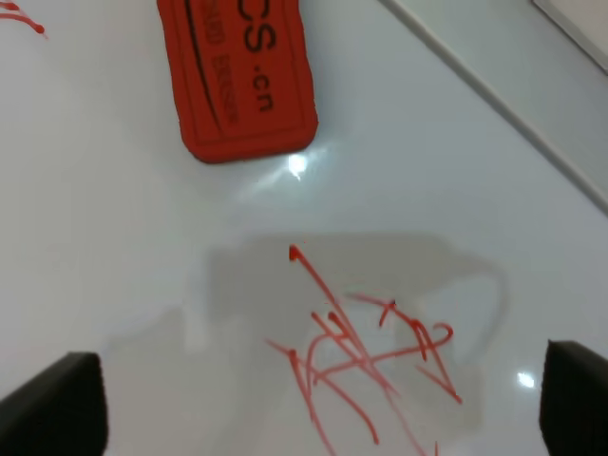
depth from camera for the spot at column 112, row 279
Approximately 25.4 centimeters
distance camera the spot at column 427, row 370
Approximately 26.4 centimeters
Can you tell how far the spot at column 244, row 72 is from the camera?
Approximately 23.9 centimeters
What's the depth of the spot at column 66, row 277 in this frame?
Approximately 25.3 centimeters
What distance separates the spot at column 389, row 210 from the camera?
Approximately 25.2 centimeters
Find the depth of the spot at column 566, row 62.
Approximately 26.2 centimeters
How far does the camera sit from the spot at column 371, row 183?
Approximately 25.0 centimeters
